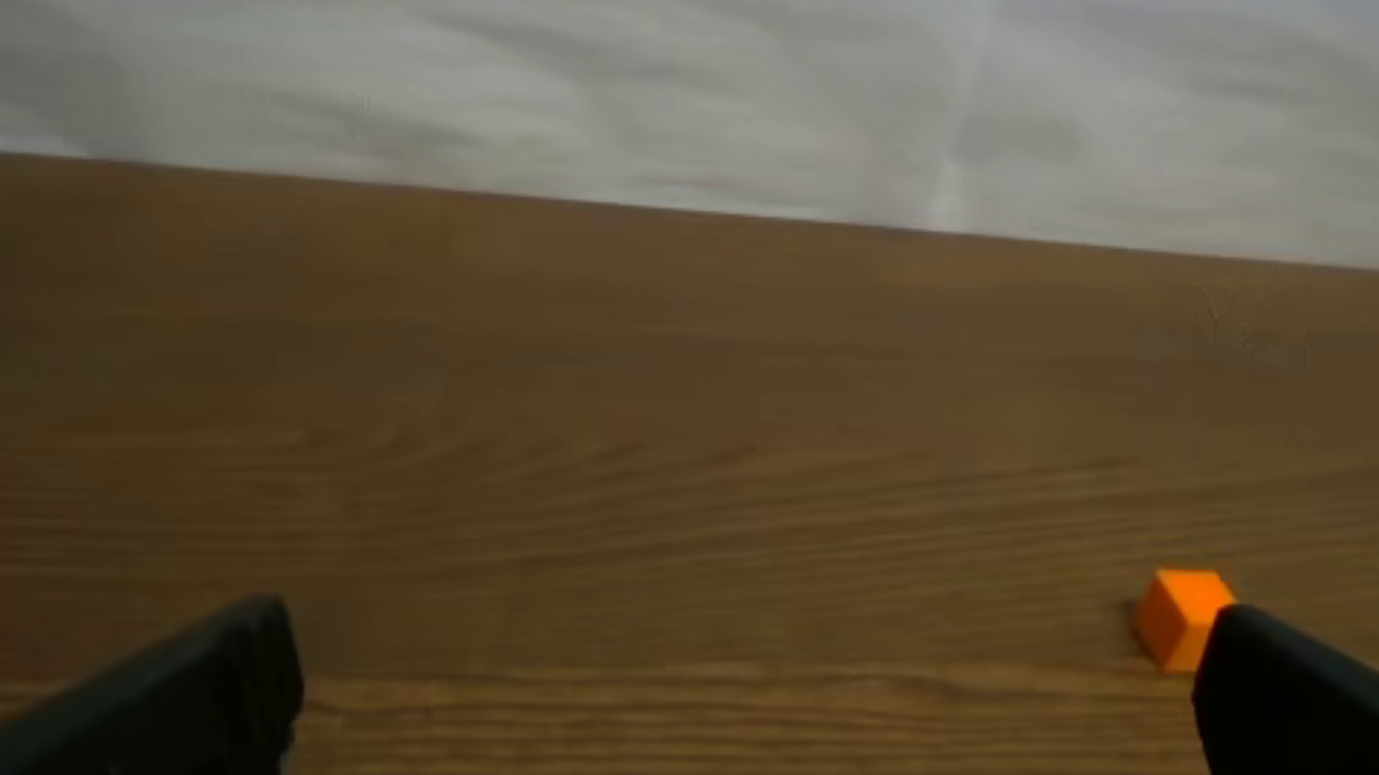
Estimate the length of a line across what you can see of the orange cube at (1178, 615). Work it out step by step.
Real size: about 3.8 cm
Edges: (1154, 659), (1203, 570)
Apparent size = sqrt((1203 - 1154)^2 + (659 - 570)^2) = 102 px
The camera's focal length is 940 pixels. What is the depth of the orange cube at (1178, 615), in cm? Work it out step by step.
Distance from the camera = focal length * real size / apparent size = 940 * 3.8 / 102 = 35.0 cm
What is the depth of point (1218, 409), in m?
0.524
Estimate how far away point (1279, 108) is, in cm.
67.6
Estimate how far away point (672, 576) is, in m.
0.350
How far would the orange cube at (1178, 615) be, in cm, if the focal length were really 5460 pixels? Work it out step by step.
Distance from the camera = focal length * real size / apparent size = 5460 * 3.8 / 102 = 203.4 cm
